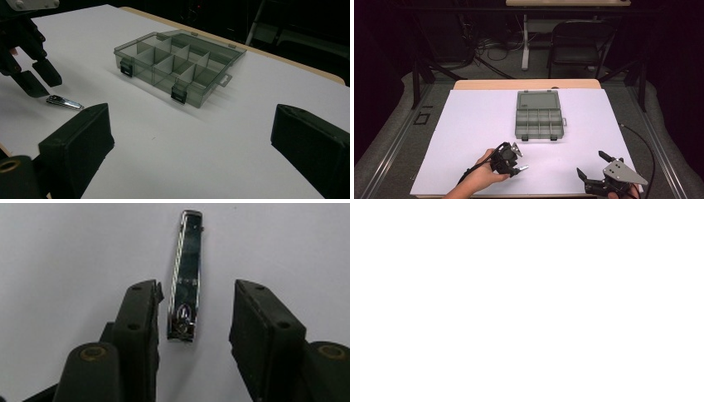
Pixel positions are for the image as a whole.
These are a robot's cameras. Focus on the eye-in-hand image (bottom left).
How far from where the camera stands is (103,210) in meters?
0.134

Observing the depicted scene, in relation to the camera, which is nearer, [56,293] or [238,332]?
[238,332]

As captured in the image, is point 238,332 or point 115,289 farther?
point 115,289

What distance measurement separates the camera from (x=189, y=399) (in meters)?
0.132

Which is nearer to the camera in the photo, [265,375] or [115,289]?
[265,375]

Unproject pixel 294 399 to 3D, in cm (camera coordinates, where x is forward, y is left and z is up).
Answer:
(7.5, -3.0, -2.4)

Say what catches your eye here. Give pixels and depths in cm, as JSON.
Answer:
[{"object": "nail clipper", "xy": [186, 275], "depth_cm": 12.8}]

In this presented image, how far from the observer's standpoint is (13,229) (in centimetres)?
13.1

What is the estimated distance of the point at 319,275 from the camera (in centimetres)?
14.0

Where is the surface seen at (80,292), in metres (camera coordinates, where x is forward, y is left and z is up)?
(0.131, 0.040, 0.004)

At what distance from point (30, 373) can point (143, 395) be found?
72 millimetres

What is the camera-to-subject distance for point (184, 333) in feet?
0.411

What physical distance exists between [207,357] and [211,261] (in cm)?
4.2

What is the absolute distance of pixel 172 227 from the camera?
0.447 feet

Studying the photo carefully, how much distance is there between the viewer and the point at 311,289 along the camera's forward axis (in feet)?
0.458

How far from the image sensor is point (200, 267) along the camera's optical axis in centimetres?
13.0

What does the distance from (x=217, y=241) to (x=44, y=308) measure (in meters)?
0.080

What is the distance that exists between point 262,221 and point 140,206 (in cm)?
5.6
